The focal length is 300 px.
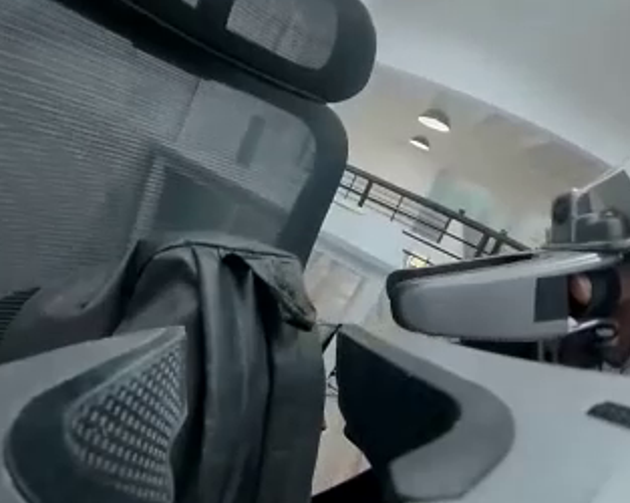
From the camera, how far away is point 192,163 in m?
0.30

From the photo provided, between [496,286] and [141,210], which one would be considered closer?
[496,286]

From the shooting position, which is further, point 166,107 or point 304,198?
point 304,198

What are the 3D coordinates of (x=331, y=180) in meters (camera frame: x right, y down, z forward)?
(0.024, -0.101, 0.429)

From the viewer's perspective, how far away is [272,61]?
276 mm

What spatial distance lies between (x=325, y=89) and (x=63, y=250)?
1.044 feet

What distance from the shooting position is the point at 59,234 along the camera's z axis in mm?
214

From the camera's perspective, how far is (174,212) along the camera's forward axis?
1.005 ft

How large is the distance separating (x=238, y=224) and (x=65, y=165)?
212mm

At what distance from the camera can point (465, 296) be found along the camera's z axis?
0.498 ft

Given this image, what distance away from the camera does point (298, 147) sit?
398mm

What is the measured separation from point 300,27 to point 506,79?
335.8 centimetres

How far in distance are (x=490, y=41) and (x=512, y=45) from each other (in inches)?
9.40

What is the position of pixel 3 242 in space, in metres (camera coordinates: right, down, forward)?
(-0.252, 0.007, 0.175)

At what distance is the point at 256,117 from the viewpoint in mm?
341

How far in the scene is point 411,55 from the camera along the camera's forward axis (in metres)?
2.69

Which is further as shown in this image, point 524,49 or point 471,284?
point 524,49
